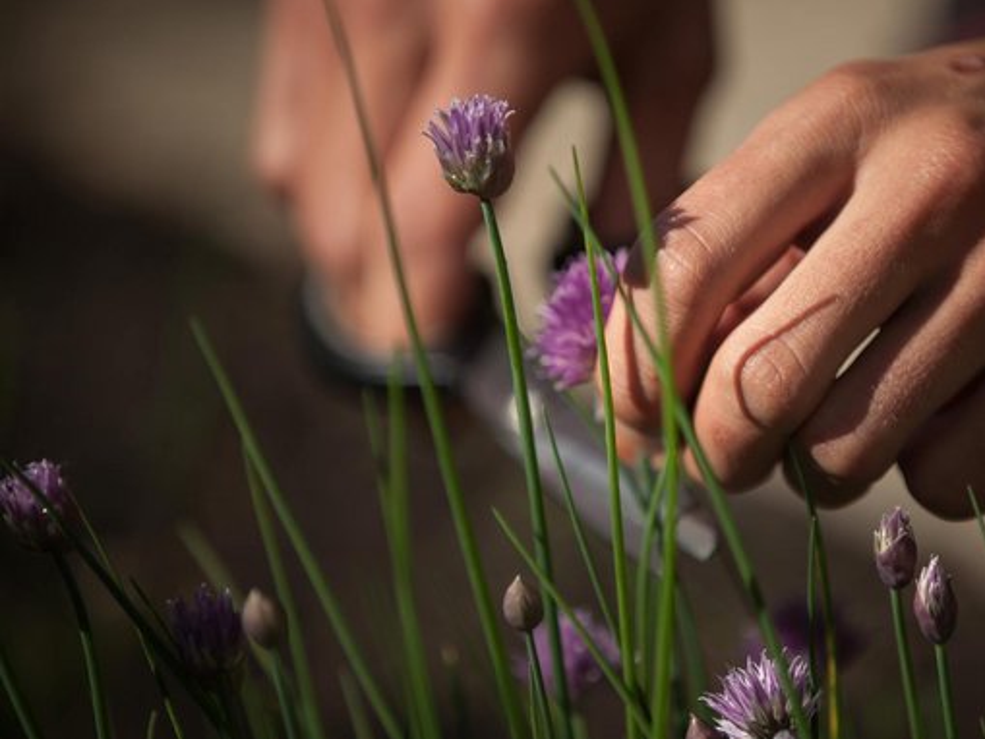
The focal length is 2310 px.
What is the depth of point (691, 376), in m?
0.396
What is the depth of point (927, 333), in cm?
39.5
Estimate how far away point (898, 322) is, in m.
0.399
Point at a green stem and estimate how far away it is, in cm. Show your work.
Location: (612, 451)
Edge pixels: (571, 155), (629, 736)
Span in pixels = √((629 - 571)² + (736 - 155)²) = 584 px
Actual span ≈ 8.9 cm
Distance from the camera = focal length · actual span / span in pixels = 2310 · 8.9 / 584 = 35.2 cm
